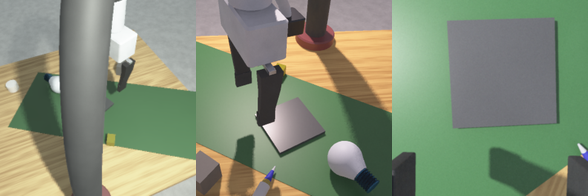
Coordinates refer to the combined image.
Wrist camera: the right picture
**Question:** Whether the tile near (x=502, y=72) is to the gripper's right.
**Answer:** Yes.

**Question:** Distance from the jaw tips to the tile near (x=502, y=72) along the approach axis? (Unit: inches) Roughly is fine.
**Answer:** 3 inches.

